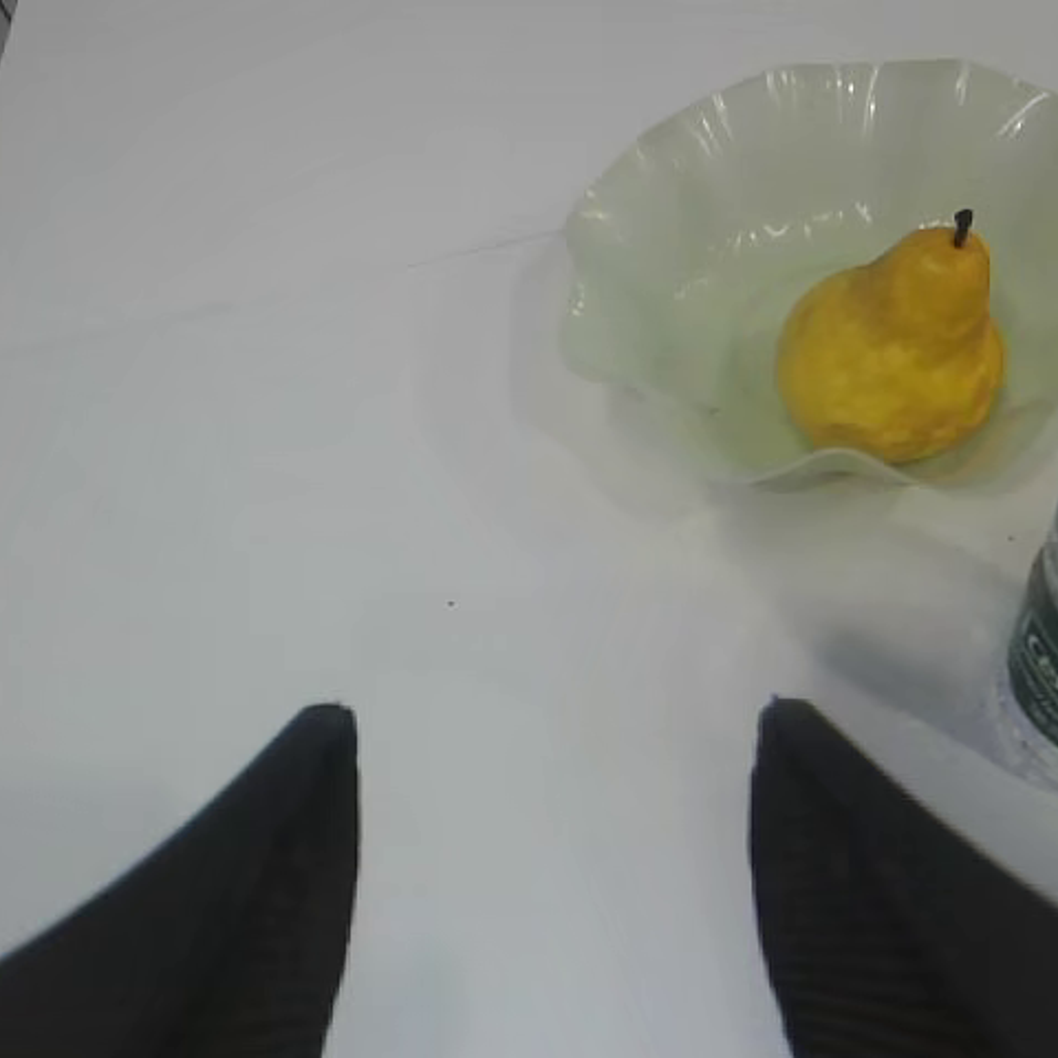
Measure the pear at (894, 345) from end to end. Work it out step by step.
Physical size ≈ 6.8 cm
Edges: (861, 266), (939, 453)
Size in the image = √((939 - 861)² + (453 - 266)²) = 203 px
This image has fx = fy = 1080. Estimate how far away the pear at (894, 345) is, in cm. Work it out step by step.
Depth = focal length · physical size / size in the image = 1080 · 6.8 / 203 = 36.2 cm
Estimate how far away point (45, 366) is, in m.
0.51
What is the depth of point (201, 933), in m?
0.07
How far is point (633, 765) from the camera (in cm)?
34.3
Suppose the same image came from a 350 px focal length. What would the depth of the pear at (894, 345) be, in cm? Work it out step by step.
Depth = focal length · physical size / size in the image = 350 · 6.8 / 203 = 11.7 cm
